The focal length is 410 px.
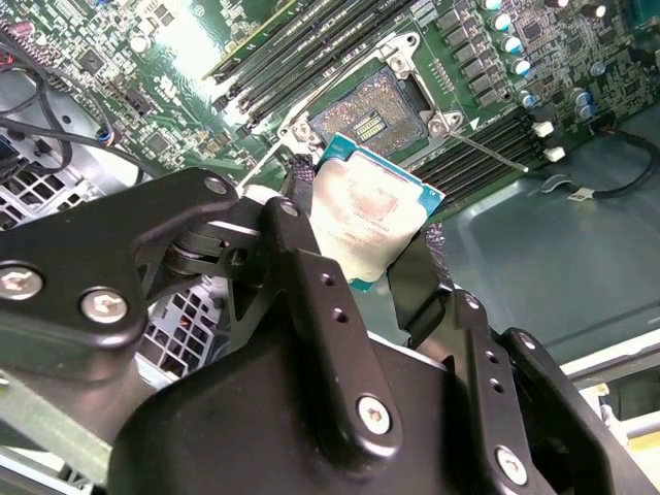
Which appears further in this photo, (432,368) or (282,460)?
(432,368)

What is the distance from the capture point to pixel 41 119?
0.26 meters

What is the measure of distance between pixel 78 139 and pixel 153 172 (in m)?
0.05

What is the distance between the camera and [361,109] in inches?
9.99

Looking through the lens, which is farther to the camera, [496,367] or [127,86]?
[127,86]

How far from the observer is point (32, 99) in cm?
25.0

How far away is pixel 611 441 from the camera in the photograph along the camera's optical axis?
86 millimetres

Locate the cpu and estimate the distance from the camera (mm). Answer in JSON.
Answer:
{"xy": [366, 216], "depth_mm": 144}

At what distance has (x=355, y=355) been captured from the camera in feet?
0.23

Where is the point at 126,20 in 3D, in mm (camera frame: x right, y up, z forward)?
(-115, 128, 230)

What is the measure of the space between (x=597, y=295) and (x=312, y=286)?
17.0 centimetres

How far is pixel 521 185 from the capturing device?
0.28 meters

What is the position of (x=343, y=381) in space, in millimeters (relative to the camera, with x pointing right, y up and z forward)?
(2, -21, 65)

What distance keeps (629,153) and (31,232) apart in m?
0.29

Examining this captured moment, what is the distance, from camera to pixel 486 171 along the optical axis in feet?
0.90

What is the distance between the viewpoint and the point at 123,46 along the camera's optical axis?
0.24 meters

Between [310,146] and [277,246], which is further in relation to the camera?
[310,146]

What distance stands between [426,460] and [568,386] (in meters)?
0.05
